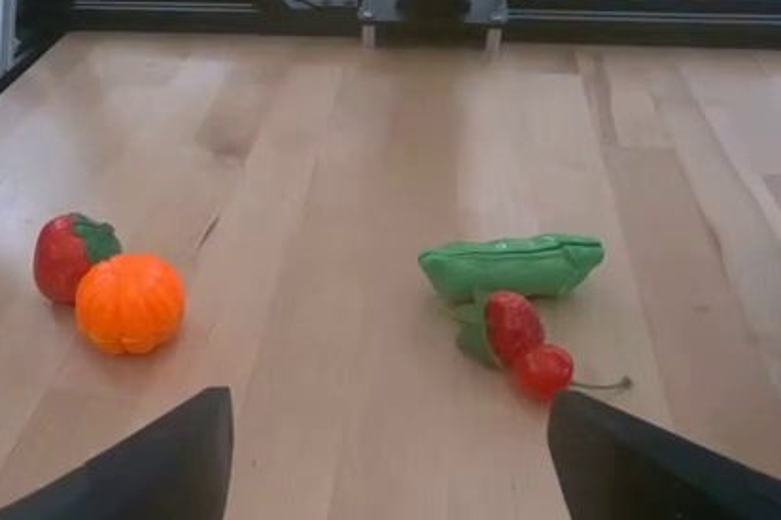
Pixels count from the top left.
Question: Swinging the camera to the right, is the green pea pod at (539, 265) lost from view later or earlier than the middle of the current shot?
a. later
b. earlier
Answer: a

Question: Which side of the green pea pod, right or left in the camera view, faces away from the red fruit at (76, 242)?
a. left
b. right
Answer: b

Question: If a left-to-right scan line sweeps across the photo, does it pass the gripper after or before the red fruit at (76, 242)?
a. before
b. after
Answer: b

